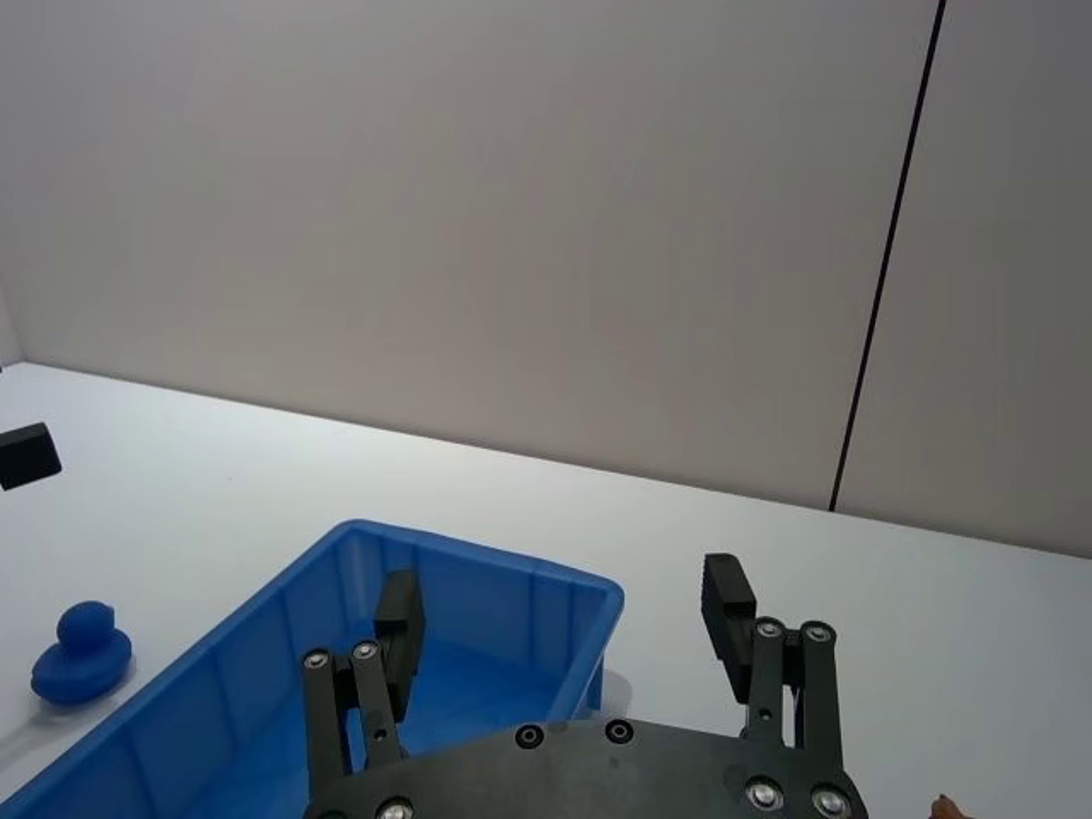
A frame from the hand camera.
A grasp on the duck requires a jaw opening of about 0.041 metres.
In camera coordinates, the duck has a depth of 0.368 metres.
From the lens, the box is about 0.342 metres away.
